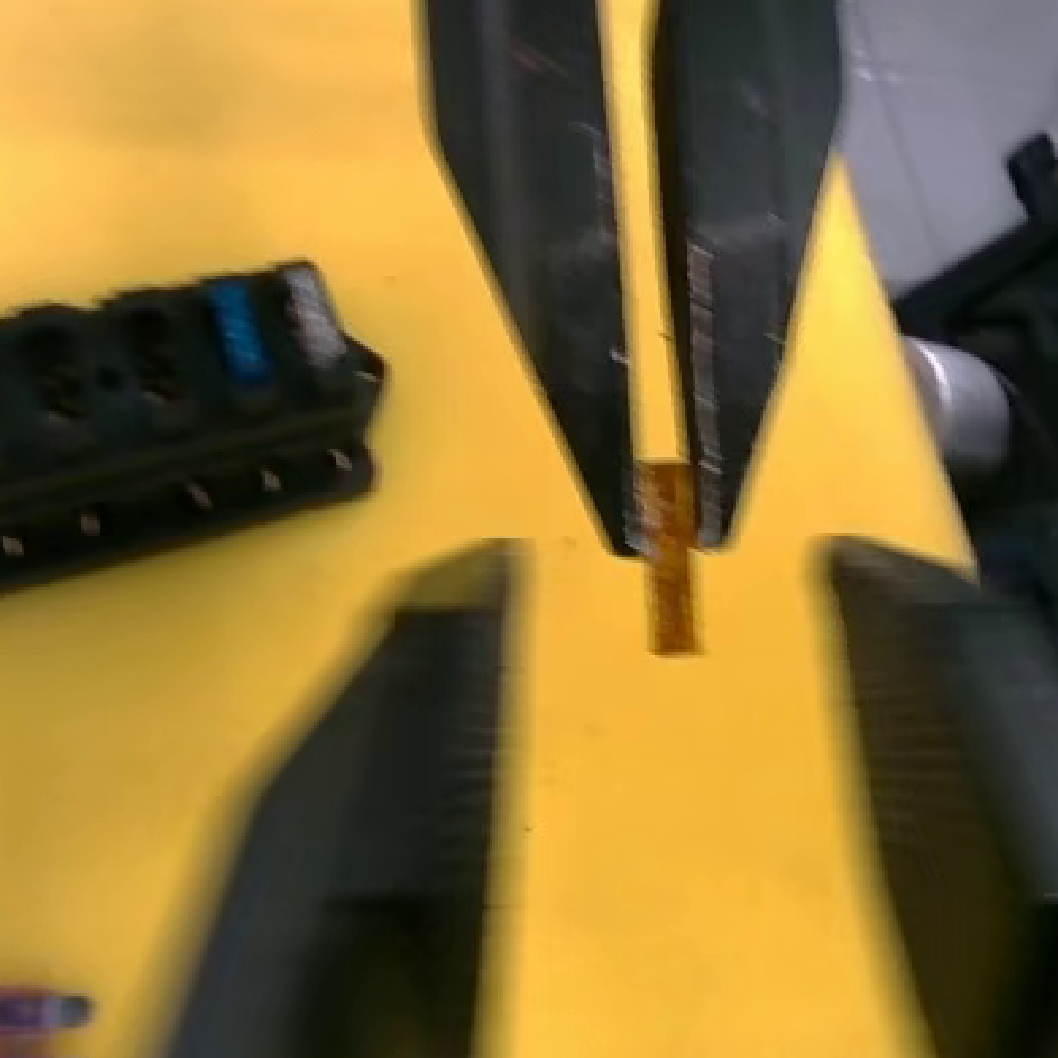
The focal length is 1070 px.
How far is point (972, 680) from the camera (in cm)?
6.9
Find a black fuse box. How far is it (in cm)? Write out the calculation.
Location: (79, 428)
Endpoints: (66, 306), (108, 557)
Size in pixels = √((108 - 66)² + (557 - 306)²) = 254 px
Actual size ≈ 4.6 cm
Distance = focal length · actual size / size in pixels = 1070 · 4.6 / 254 = 19.4 cm
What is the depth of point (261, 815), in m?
0.066
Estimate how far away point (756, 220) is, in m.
0.089
